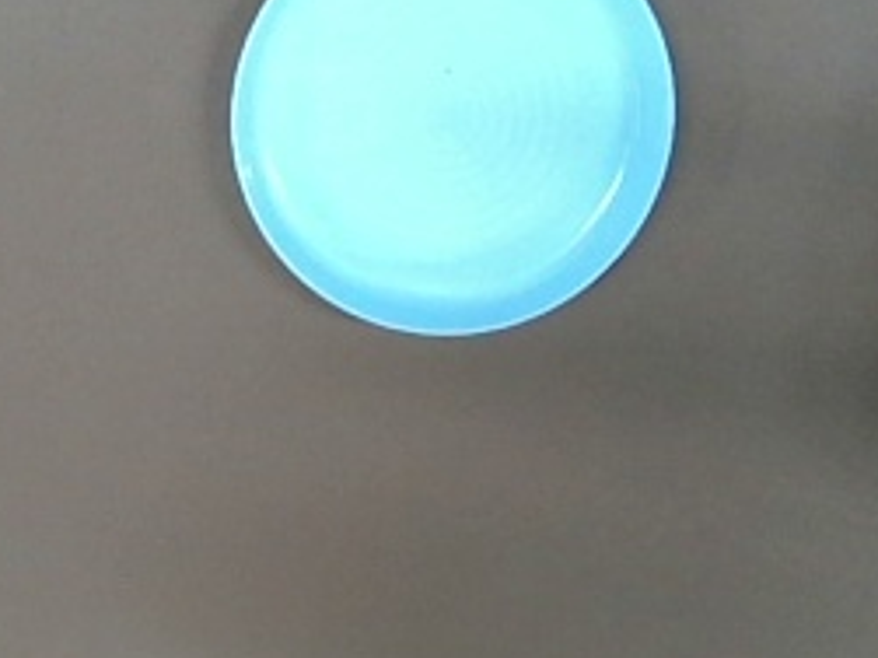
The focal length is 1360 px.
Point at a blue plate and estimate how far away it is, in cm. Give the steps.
Position in the image: (452, 99)
Edges: (232, 115), (673, 115)
Apparent size = 673 − 232 = 441 px
True size ≈ 18.5 cm
Depth = focal length × true size / apparent size = 1360 × 18.5 / 441 = 57.1 cm
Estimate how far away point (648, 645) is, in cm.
63.8
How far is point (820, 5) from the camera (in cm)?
56.9
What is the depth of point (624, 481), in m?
0.621
